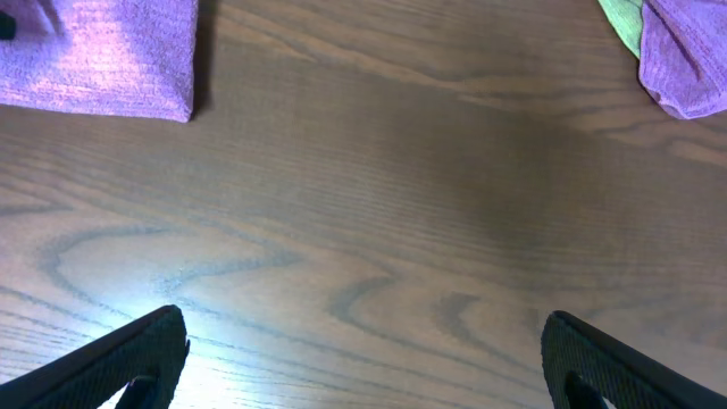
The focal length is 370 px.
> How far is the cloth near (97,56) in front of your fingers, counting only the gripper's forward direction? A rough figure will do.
About 24 centimetres, forward only.
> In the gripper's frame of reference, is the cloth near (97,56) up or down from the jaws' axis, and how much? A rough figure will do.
You'd move 6 centimetres up.
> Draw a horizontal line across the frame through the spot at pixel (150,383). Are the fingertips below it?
No.
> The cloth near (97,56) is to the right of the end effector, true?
No.
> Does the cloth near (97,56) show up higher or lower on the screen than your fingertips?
In the shot, the cloth near (97,56) appears higher than the fingertips.
